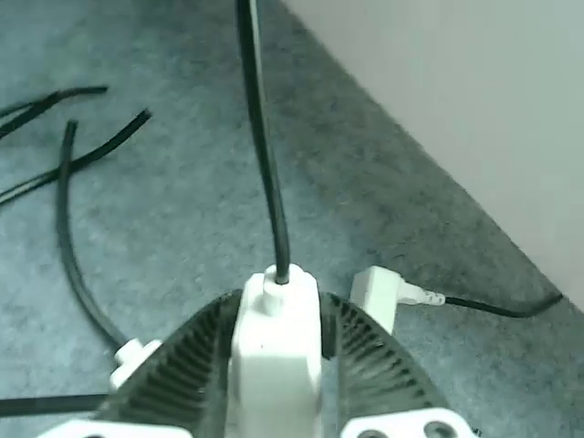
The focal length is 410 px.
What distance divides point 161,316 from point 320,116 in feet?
0.581

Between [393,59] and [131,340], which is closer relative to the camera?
[131,340]

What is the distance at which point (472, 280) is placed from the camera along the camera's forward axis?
0.310 meters

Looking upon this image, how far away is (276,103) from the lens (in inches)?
11.66

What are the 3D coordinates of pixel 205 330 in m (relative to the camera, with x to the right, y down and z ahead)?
(-0.023, 0.027, 0.099)

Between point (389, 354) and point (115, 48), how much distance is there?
0.857ft

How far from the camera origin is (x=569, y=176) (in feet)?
0.893

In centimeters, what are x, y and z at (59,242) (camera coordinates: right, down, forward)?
(-13.1, 1.2, 22.3)

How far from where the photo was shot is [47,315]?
0.212 m

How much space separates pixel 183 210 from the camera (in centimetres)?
25.2

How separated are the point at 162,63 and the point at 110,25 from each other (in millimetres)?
40

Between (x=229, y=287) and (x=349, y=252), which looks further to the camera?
(x=349, y=252)

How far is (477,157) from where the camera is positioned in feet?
1.014

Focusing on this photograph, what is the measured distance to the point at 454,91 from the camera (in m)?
0.284

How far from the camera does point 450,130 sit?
308 mm

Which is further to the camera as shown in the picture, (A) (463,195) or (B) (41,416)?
(A) (463,195)

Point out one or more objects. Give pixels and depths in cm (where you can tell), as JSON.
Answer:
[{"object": "white plug", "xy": [379, 290], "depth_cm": 25.0}, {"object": "wall", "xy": [474, 109], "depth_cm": 28.4}, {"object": "black cord", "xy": [261, 138]}]

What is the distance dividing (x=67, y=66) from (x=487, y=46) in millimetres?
254
